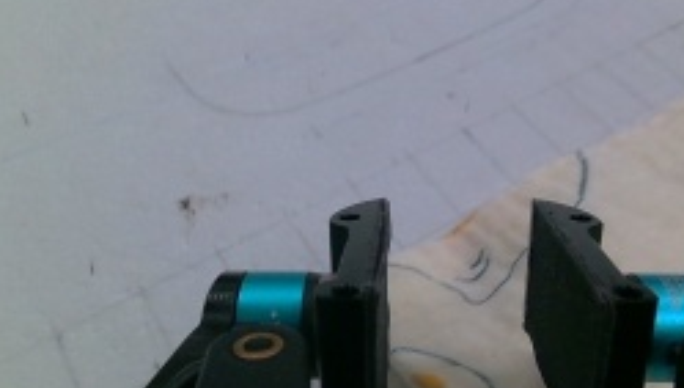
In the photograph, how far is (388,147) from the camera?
17.2cm

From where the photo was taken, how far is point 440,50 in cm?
19.8

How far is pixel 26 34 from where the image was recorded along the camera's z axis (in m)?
0.20

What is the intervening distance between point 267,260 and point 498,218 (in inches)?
2.38

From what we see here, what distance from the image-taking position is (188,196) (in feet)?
0.53

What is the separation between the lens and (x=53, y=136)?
0.570ft

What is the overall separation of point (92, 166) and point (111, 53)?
46mm

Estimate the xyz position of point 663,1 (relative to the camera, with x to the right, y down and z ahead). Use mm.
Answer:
(122, -73, 218)

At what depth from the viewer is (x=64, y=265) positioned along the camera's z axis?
0.15 meters

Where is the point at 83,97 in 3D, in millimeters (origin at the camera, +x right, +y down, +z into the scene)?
(-74, -28, 183)

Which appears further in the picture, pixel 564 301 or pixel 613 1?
pixel 613 1

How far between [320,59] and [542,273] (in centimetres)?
12.2

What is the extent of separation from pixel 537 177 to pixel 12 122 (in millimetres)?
148

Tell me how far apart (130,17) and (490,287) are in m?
0.15

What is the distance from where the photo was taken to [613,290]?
0.234 feet

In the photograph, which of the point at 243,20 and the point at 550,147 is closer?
the point at 550,147

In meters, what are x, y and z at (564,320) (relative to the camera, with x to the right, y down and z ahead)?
(0.032, 0.018, 0.083)

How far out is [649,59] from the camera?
19.7 cm

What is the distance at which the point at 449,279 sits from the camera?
13.8 cm

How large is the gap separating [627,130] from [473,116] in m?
0.05

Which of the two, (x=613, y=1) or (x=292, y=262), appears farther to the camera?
(x=613, y=1)

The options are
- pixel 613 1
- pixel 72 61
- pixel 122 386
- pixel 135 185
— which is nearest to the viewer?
pixel 122 386

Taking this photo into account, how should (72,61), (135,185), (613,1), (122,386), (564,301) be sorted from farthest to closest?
(613,1) → (72,61) → (135,185) → (122,386) → (564,301)
